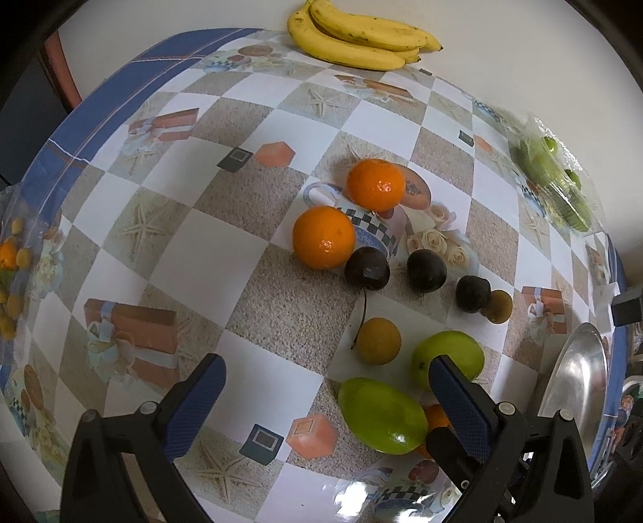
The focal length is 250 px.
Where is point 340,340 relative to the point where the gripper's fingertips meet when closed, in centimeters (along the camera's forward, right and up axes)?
(1.6, 0.9, 0.0)

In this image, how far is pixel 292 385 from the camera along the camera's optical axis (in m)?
0.14

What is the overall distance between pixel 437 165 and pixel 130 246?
267 millimetres

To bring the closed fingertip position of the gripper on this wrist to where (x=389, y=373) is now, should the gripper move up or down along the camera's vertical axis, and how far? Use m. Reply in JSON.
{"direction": "down", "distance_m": 0.023}

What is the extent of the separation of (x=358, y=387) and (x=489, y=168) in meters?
0.26

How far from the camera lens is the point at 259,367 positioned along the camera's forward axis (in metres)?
0.14

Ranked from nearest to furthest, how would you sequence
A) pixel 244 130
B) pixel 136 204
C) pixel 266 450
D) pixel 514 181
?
pixel 266 450, pixel 136 204, pixel 244 130, pixel 514 181

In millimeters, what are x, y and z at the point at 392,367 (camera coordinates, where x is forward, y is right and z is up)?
(146, 42, -54)

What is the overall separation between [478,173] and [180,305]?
0.937ft

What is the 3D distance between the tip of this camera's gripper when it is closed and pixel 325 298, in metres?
0.03

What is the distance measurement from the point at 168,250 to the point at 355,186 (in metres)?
0.13

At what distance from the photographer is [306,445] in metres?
0.13

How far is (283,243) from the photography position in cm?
15.7

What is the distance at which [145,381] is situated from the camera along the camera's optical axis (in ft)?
0.40

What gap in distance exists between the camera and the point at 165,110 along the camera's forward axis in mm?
176

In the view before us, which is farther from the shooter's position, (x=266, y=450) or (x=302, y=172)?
(x=302, y=172)

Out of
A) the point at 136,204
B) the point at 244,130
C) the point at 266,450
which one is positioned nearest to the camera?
the point at 266,450

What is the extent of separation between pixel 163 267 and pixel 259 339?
8.4cm

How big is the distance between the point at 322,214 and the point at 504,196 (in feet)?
0.69

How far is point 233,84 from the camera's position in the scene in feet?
0.63

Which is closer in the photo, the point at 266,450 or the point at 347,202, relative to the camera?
the point at 266,450

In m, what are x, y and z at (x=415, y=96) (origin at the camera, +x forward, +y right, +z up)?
(0.225, 0.110, 0.229)

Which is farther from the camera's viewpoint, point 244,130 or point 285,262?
point 244,130

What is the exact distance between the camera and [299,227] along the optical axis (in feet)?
0.43

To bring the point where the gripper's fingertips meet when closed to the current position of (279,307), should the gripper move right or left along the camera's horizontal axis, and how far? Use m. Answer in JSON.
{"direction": "left", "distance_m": 0.028}

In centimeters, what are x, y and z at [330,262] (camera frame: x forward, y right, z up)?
(13.7, 0.2, 1.1)

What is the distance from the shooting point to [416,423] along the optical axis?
0.11m
